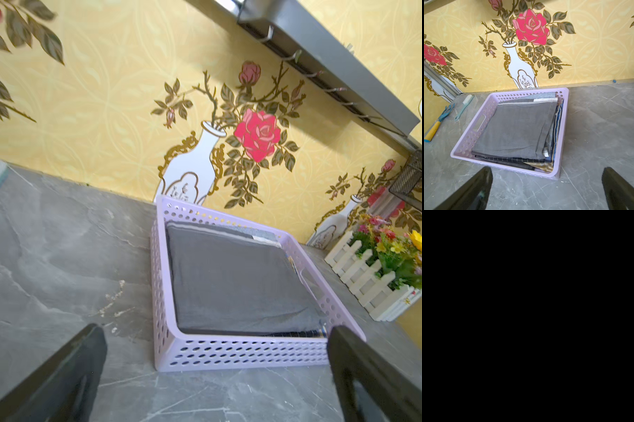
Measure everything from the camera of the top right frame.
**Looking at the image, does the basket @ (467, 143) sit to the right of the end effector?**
No.

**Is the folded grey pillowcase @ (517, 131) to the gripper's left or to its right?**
Left.

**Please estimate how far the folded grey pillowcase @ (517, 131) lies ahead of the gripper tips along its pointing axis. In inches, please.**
About 9.3 inches.

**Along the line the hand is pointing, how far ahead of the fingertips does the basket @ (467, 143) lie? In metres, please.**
About 0.242 metres.

